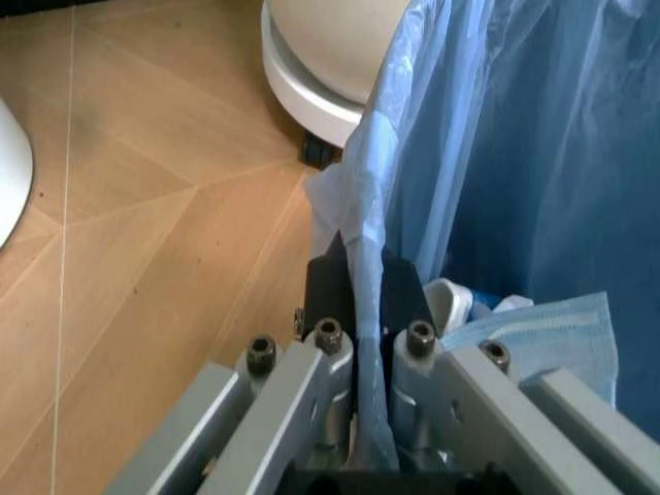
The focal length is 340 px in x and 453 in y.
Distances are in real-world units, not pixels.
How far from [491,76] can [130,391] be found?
465 mm

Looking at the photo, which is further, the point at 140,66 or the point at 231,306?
the point at 140,66

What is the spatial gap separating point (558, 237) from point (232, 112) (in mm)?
550

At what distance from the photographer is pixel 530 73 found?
0.186m

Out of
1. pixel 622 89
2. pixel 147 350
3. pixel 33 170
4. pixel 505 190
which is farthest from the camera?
pixel 33 170

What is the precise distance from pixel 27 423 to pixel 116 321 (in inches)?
4.83

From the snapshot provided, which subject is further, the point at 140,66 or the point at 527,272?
the point at 140,66

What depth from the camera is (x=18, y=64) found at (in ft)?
2.096

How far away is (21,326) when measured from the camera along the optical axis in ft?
1.468

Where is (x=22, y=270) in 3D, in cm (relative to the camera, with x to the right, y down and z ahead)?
(-43.5, 2.6, 47.8)

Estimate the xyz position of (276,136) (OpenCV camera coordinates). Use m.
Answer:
(-0.090, -0.149, 0.605)

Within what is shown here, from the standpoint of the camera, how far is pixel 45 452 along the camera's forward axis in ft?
1.288

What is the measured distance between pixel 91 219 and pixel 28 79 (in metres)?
0.298

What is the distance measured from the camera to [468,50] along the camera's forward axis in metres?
0.162

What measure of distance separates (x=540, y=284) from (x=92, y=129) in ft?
2.252

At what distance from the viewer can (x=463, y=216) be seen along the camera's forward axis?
0.240m

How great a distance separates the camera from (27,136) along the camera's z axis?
57.2 centimetres

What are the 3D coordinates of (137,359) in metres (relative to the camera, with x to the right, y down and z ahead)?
(-0.248, 0.111, 0.440)

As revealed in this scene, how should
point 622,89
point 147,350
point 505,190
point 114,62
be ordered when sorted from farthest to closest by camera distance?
1. point 114,62
2. point 147,350
3. point 505,190
4. point 622,89

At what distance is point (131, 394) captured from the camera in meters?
0.422

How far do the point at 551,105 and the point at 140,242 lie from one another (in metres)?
0.520

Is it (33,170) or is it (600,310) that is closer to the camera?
(600,310)

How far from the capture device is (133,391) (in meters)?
0.424
